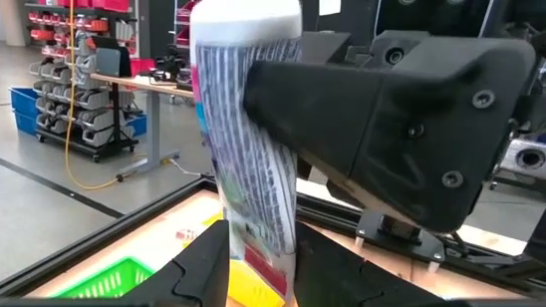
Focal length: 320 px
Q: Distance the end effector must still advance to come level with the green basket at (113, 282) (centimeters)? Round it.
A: around 19 cm
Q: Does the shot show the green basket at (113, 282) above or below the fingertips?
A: below
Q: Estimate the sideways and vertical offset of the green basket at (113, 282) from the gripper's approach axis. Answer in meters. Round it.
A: left 0.13 m / down 0.16 m
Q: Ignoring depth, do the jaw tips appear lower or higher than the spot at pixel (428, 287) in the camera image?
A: higher
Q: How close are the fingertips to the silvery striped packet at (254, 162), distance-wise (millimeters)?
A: around 38 mm
